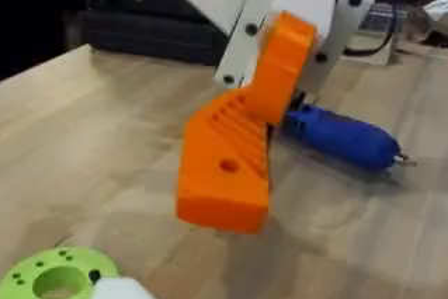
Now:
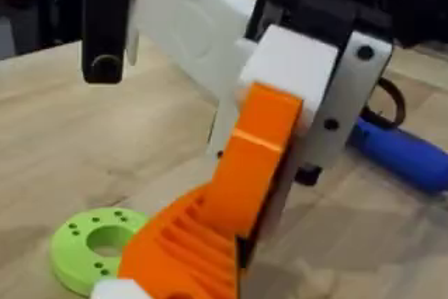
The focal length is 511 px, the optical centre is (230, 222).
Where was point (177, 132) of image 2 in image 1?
[115, 157]
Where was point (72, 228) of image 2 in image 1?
[16, 277]
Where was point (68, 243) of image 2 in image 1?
[13, 294]
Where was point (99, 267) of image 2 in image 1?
out of view
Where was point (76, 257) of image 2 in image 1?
out of view
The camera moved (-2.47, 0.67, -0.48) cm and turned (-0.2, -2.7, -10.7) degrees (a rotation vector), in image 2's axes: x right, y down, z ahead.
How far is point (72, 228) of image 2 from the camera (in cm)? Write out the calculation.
In image 1: (16, 277)
Lens distortion: small
With the camera's turn undone = (16, 277) rotated by (0.2, 2.7, 10.7) degrees = (38, 236)
Shift in x = 38 − 72 = -34 px
Pixels from centre = 38 − 230 = -192 px
Depth = (focal length × move right − pixels from centre × move ahead) / shift = (511 × (-2.47) − (-192) × (-0.48)) / (-34) = (-1262.17 − 92.16) / (-34) = -1354.33 / (-34) = 39.8 cm
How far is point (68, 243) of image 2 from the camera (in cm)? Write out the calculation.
In image 1: (13, 294)
Lens distortion: small
With the camera's turn undone = (13, 294) rotated by (0.2, 2.7, 10.7) degrees = (32, 252)
Shift in x = 32 − 68 = -36 px
Pixels from centre = 32 − 230 = -198 px
Depth = (focal length × move right − pixels from centre × move ahead) / shift = (511 × (-2.47) − (-198) × (-0.48)) / (-36) = (-1262.17 − 95.04) / (-36) = -1357.21 / (-36) = 37.7 cm
